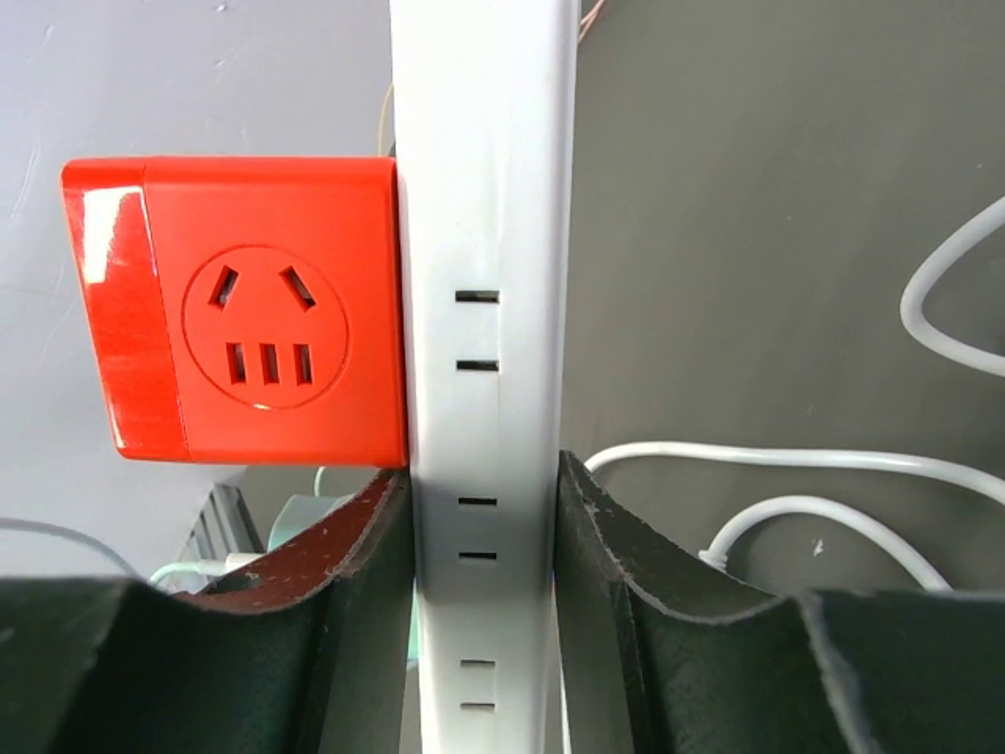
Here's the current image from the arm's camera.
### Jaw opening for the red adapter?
6.0 cm

